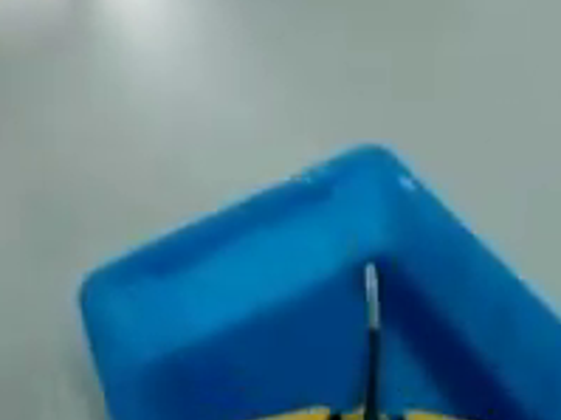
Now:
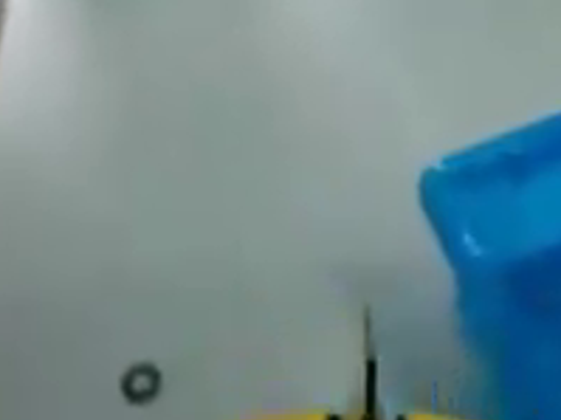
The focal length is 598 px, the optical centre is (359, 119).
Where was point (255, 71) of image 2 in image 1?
[31, 183]
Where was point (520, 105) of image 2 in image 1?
[233, 197]
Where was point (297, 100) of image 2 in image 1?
[58, 208]
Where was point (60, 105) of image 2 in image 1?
out of view
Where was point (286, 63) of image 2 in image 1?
[55, 174]
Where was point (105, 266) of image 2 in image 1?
out of view
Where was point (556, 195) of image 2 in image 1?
[215, 286]
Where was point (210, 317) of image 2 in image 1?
out of view
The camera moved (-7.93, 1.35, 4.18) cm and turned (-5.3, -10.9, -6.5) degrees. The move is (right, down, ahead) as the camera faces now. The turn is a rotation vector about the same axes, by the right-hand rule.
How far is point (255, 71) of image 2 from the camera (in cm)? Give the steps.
Match in image 1: (31, 183)
Lens distortion: too large to triangulate
Depth: about 31.0 cm
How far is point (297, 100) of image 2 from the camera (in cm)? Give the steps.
Match in image 1: (58, 208)
Lens distortion: too large to triangulate
Depth: about 28.4 cm
